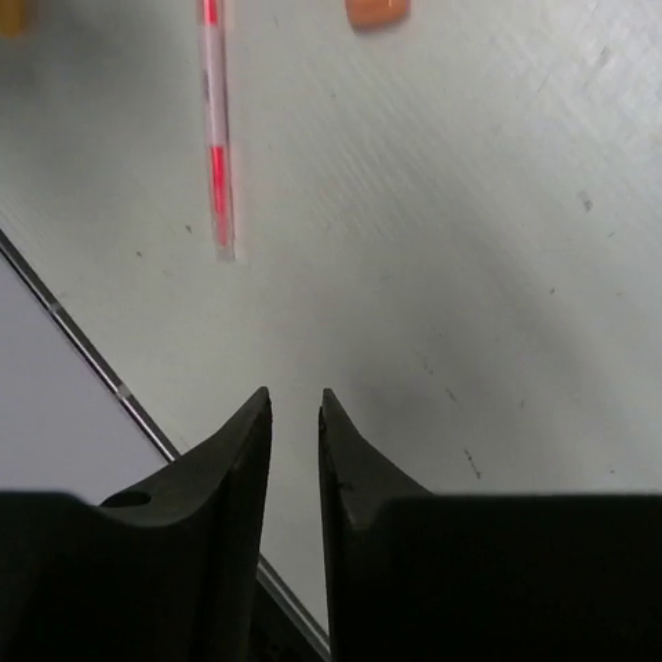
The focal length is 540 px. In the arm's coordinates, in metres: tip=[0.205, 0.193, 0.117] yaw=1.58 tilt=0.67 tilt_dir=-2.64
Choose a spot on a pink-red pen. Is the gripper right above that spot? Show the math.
Pink-red pen: at (208, 28)
Where the gripper would land: (386, 309)
Gap right in the image ≈ -0.081 m
Gap up in the image ≈ 0.118 m
Image right, in the arm's axes = (cos(yaw), sin(yaw)) = (cos(1.58), sin(1.58)) = (-0.009, 1.000)
Image up, in the arm's axes = (-sin(yaw), cos(yaw)) = (-1.000, -0.009)
Move = gap right × image right + gap up × image up = -0.081 × (-0.009, 1.000) + 0.118 × (-1.000, -0.009) = (-0.117, -0.082) m
New position = tip + move = (0.205, 0.193) + (-0.117, -0.082) = (0.088, 0.111) m
Distance to move = √((-0.117)² + (-0.082)²) = 0.143 m
Lined up (within 0.02 m)? 0.143 ≥ 0.02, so no
